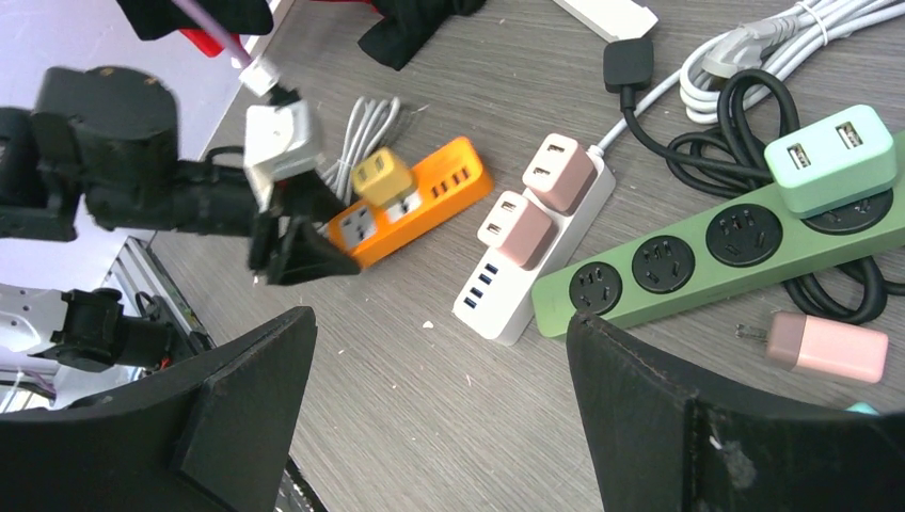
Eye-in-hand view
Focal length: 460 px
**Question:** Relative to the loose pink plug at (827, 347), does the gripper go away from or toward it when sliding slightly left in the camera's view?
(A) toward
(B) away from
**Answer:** B

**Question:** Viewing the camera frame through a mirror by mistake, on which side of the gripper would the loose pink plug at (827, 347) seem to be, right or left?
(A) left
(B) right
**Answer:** A

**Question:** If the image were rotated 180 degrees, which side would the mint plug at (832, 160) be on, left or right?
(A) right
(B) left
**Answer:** B

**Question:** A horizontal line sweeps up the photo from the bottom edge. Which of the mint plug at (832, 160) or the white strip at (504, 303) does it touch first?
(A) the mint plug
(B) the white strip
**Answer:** B

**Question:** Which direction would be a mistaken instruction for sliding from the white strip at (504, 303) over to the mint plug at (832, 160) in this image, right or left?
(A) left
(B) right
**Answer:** A

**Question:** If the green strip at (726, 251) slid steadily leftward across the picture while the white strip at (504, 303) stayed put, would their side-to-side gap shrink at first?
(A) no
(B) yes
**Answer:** B

